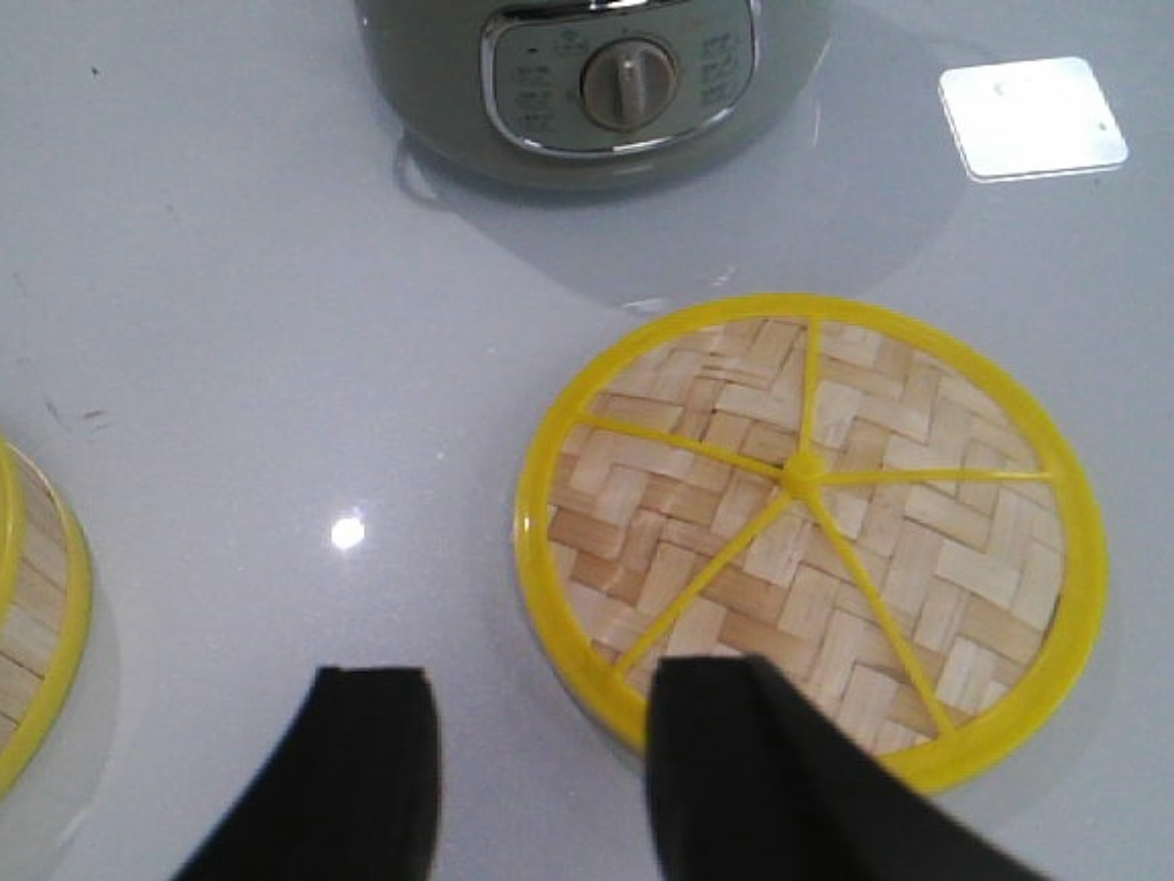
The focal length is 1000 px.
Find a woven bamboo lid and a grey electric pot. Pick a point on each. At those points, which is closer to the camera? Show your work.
Woven bamboo lid: pixel (796, 479), depth ≈ 37.4 cm
Grey electric pot: pixel (552, 92), depth ≈ 43.8 cm
Comparison: 37.4 < 43.8
Closer to the camera: woven bamboo lid
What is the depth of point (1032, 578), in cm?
36.5
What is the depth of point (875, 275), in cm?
47.8
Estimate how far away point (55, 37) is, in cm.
64.3
